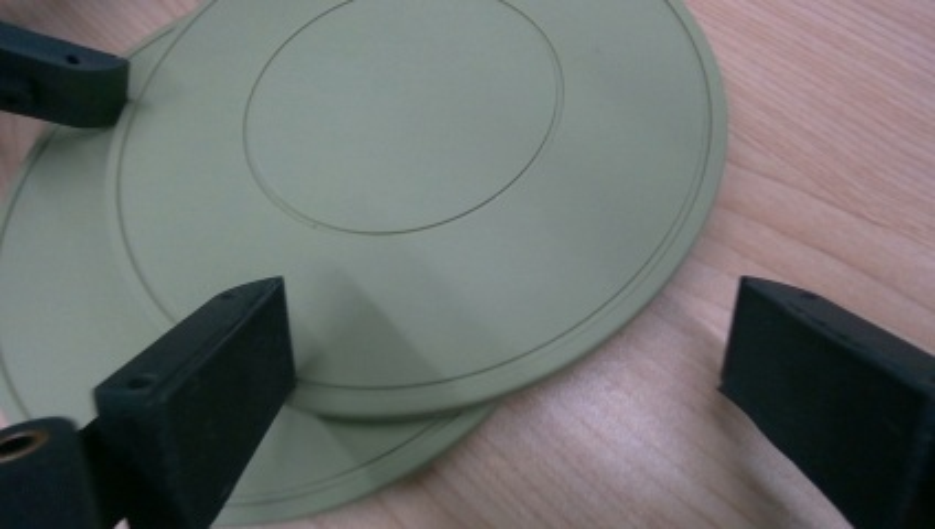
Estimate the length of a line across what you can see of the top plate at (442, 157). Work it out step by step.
Actual span ~ 14.6 cm
Opposite edges: (111, 208), (708, 208)
Span in pixels = 708 - 111 = 597 px
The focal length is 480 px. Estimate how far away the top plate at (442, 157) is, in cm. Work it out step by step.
Depth = focal length * actual span / span in pixels = 480 * 14.6 / 597 = 11.7 cm
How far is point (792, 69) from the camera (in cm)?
13.4
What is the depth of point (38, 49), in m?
0.114
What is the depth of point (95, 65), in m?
0.119
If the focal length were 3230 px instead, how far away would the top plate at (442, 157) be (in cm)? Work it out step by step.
Depth = focal length * actual span / span in pixels = 3230 * 14.6 / 597 = 79.0 cm
